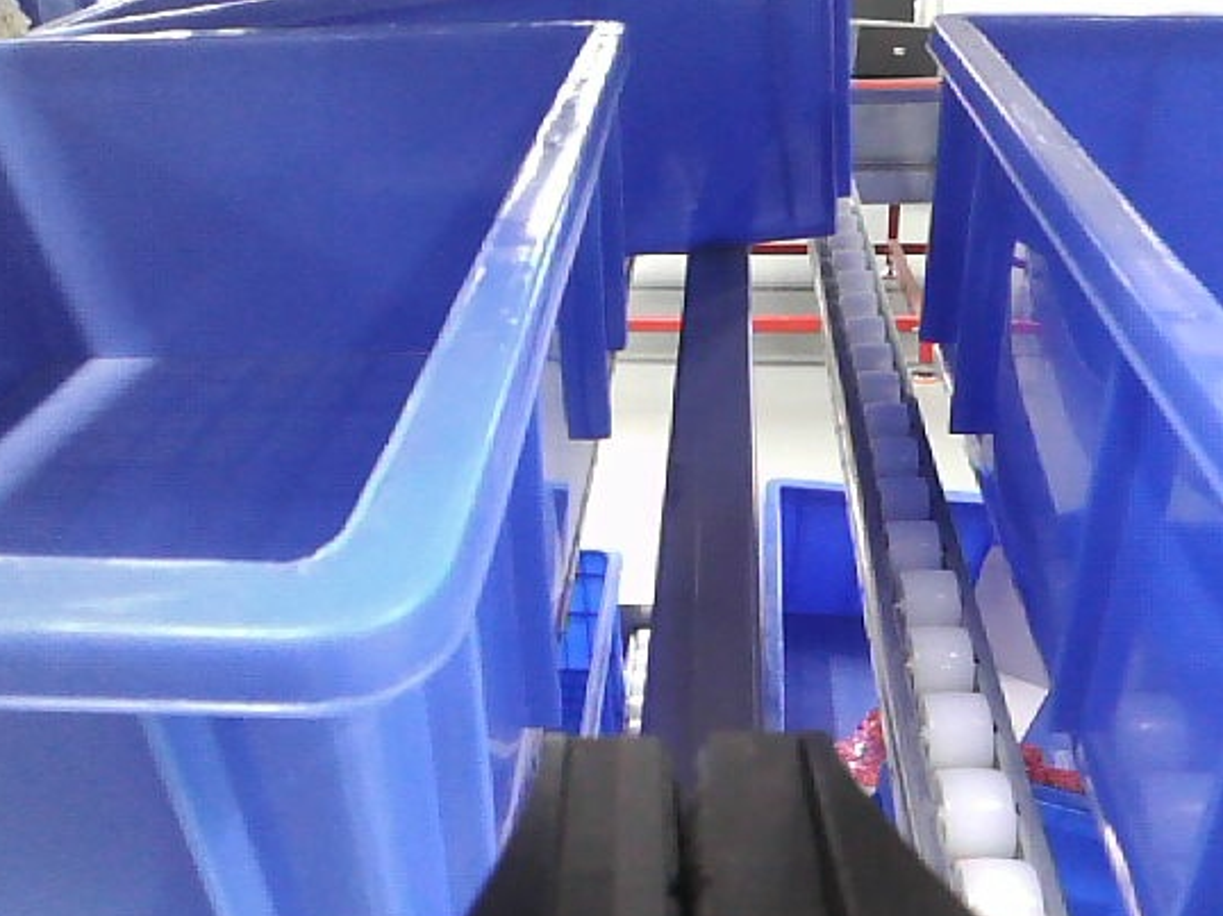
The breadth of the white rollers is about 23 mm.
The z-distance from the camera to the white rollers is 395 mm.
